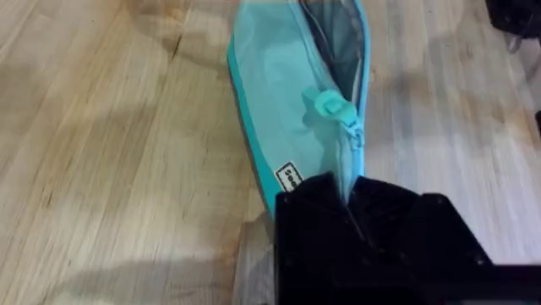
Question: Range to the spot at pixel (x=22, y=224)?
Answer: Close to 22.2 cm.

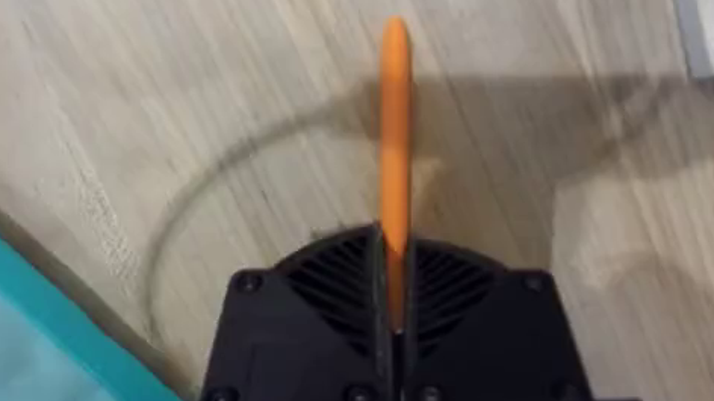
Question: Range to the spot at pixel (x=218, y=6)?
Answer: Close to 20.5 cm.

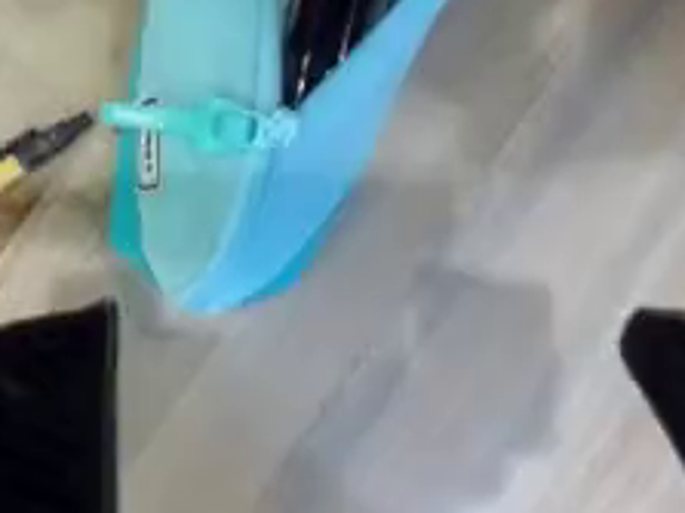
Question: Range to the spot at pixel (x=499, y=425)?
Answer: Close to 45.3 cm.

